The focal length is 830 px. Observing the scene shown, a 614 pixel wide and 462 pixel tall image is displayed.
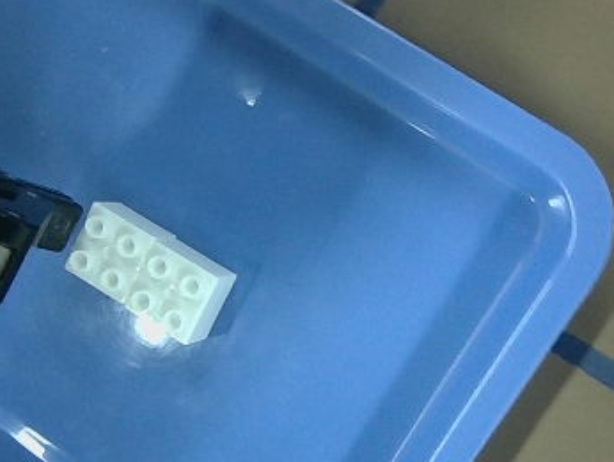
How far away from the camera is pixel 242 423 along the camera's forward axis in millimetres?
352

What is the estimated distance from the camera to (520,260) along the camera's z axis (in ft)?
1.023

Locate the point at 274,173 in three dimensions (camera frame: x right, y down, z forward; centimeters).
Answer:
(-1.3, -2.4, 34.4)

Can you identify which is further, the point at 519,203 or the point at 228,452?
the point at 228,452

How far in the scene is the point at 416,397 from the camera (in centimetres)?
32.7

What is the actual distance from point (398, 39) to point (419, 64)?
1.2cm

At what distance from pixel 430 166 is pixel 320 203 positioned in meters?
0.048

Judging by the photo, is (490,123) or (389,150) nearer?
(490,123)

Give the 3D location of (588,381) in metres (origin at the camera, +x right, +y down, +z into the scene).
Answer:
(0.107, 0.057, 0.307)

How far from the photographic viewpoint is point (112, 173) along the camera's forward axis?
36.8 centimetres

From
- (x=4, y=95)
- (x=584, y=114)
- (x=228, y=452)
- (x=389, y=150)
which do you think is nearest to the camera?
(x=584, y=114)

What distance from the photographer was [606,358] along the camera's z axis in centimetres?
30.4

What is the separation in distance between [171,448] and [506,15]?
228 millimetres

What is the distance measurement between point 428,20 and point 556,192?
88 mm

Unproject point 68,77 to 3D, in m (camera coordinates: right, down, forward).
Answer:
(-0.104, -0.067, 0.373)

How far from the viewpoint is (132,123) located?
14.32 inches

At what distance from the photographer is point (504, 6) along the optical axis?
1.029 ft

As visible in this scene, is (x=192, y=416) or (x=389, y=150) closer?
(x=389, y=150)

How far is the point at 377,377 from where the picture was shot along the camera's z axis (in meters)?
0.332

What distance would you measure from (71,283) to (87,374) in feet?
0.135

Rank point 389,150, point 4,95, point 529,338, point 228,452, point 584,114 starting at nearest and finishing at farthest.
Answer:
point 529,338 → point 584,114 → point 389,150 → point 228,452 → point 4,95

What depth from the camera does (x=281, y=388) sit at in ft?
1.134

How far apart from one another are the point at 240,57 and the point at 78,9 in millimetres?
78
